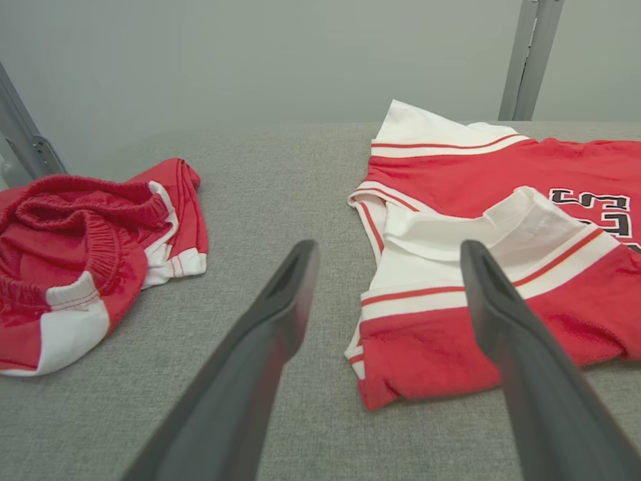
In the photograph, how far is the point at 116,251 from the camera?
9.80 inches

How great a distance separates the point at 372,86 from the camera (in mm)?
681

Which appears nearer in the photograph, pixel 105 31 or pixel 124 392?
pixel 124 392

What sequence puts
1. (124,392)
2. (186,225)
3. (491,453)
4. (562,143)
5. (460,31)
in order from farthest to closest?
(460,31) → (562,143) → (186,225) → (124,392) → (491,453)

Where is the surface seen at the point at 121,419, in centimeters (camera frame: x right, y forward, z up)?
(-9.7, 18.9, -8.8)

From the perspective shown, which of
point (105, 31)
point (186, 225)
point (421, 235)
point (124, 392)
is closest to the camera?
point (124, 392)

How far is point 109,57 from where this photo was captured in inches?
27.58

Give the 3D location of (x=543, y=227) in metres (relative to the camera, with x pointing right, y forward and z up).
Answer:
(0.128, 0.188, 0.007)

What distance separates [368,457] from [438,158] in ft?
0.793

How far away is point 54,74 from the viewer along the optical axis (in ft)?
2.397

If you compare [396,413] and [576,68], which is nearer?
[396,413]

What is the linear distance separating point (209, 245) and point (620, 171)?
0.356m

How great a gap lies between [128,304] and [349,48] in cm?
59.2

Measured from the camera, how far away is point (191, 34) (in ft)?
2.163

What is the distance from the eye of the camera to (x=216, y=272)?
0.824ft

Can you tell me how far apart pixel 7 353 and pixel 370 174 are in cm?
26.2

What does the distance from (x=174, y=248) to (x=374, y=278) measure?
5.85 inches

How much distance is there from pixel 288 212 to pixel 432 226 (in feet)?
0.388

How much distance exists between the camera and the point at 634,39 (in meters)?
0.559

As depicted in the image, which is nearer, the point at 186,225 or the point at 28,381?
the point at 28,381

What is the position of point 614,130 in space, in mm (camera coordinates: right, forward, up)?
(349, 368, 131)

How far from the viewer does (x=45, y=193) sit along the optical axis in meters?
0.265

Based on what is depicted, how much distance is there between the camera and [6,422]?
0.195 m
